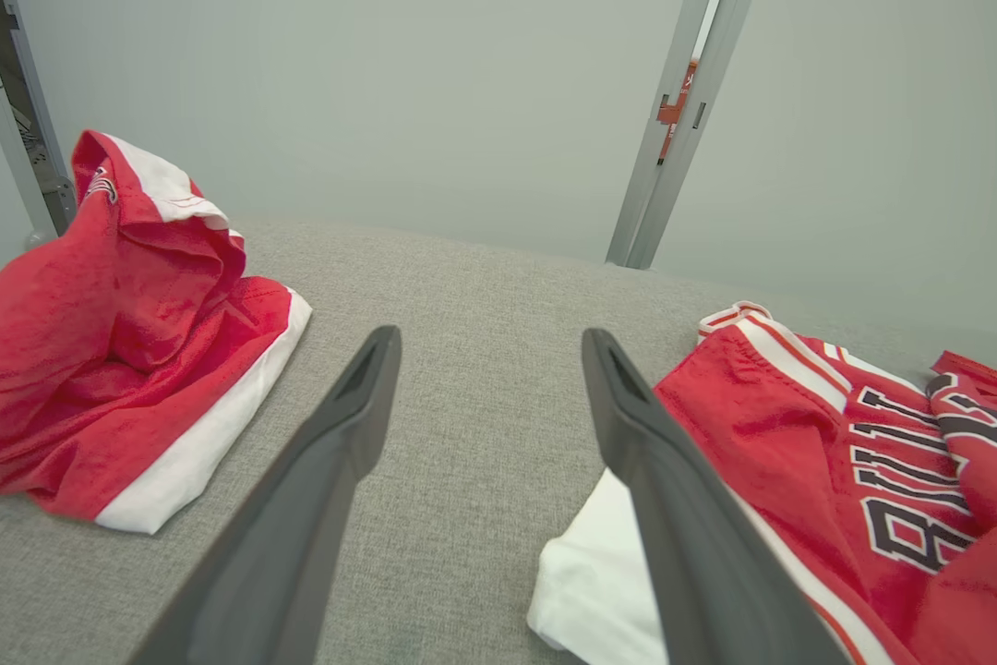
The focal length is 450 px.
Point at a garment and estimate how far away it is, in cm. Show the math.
Pixel: (77, 400)
Edge pixels: (6, 493), (219, 210)
Size in pixels = sqrt((219 - 6)^2 + (493 - 210)^2) = 354 px
Real size: about 15.1 cm
Distance = focal length * real size / size in pixels = 450 * 15.1 / 354 = 19.2 cm
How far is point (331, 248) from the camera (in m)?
0.402
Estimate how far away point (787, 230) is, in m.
0.689
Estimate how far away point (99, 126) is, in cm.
72.1
